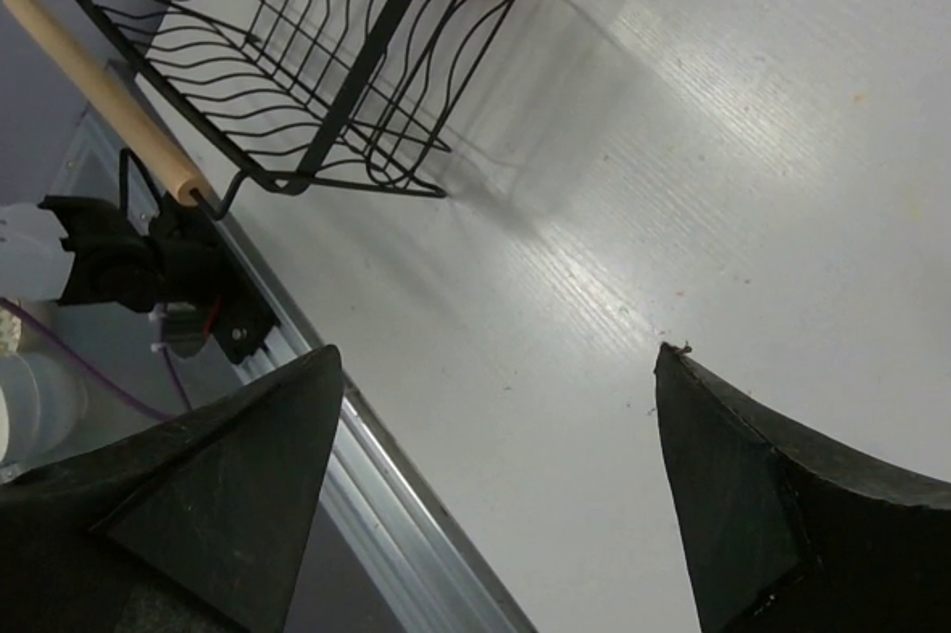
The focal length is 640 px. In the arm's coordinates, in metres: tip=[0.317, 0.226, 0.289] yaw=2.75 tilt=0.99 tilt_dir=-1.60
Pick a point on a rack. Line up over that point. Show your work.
Rack: at (394, 24)
Going straight down, the gripper lands at: (733, 321)
Error right in the image ≈ -0.138 m
Error up in the image ≈ 0.157 m
Image right, in the arm's axes = (cos(yaw), sin(yaw)) = (cos(2.75), sin(2.75)) = (-0.924, 0.382)
Image up, in the arm's axes = (-sin(yaw), cos(yaw)) = (-0.382, -0.924)
Move = error right * image right + error up * image up = -0.138 * (-0.924, 0.382) + 0.157 * (-0.382, -0.924) = (0.068, -0.198) m
Target = tip + move = (0.317, 0.226) + (0.068, -0.198) = (0.385, 0.028) m
Distance to move = sqrt(0.068^2 + (-0.198)^2) = 0.209 m
Lined up to begin with (within 0.02 m)? 0.209 >= 0.02, so no
